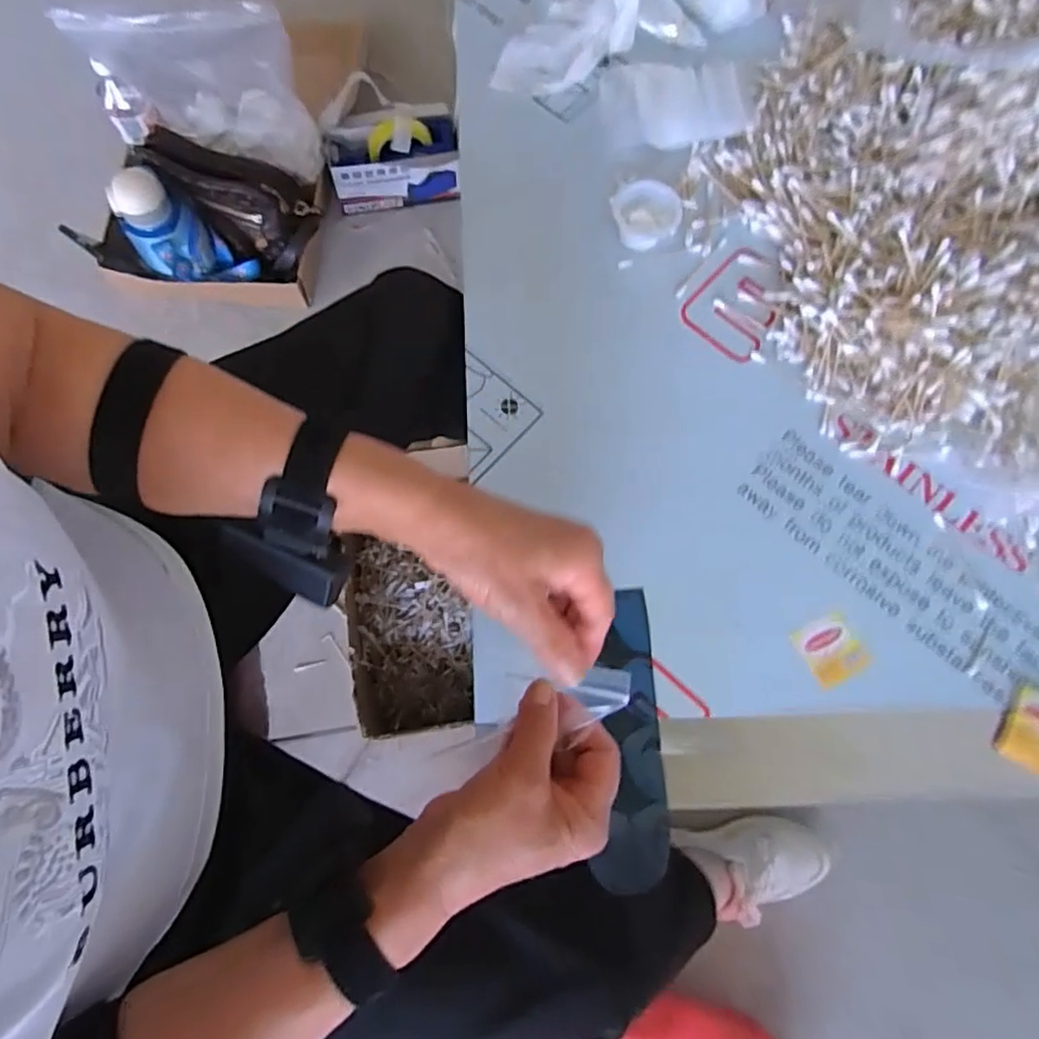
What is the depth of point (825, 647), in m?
0.44
